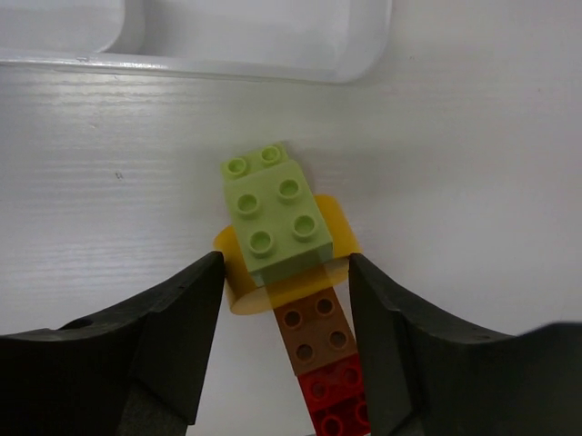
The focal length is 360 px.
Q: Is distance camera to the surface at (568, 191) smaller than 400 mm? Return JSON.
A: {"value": true}
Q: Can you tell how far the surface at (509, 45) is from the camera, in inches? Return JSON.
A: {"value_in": 7.4}
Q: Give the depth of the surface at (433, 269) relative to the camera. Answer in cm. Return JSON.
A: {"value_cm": 22.9}
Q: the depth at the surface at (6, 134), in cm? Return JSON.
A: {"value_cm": 15.5}
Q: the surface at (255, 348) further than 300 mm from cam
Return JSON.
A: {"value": false}
